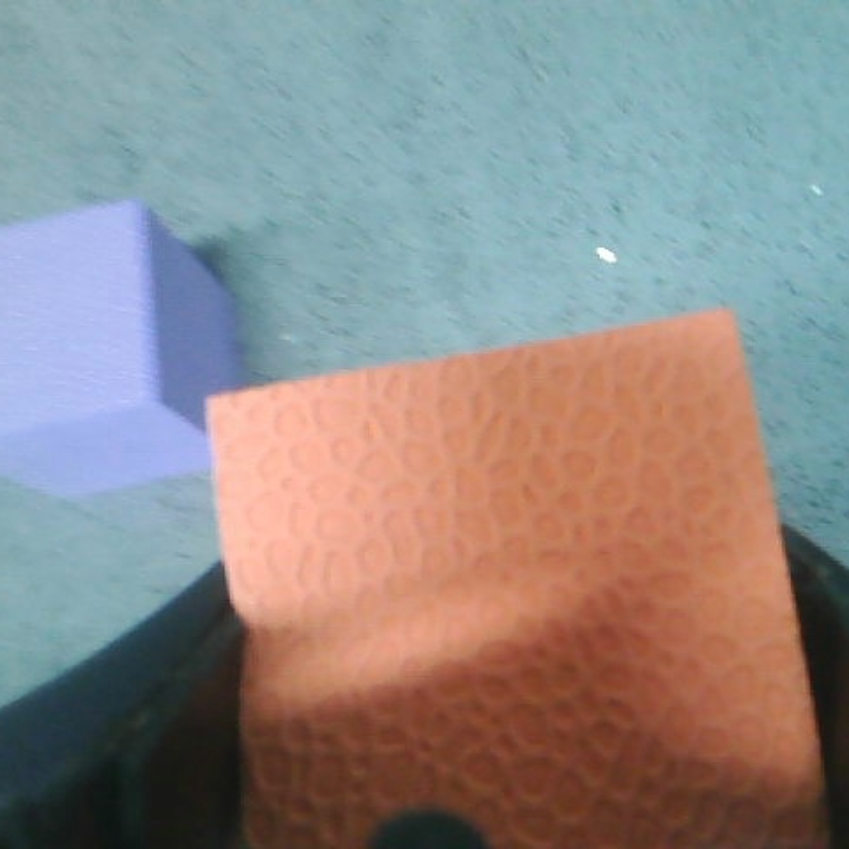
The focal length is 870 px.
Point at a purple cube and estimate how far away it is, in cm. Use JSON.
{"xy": [96, 328], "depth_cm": 23.0}
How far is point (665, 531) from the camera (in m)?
0.092
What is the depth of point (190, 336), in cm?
25.0
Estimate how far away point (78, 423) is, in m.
0.224
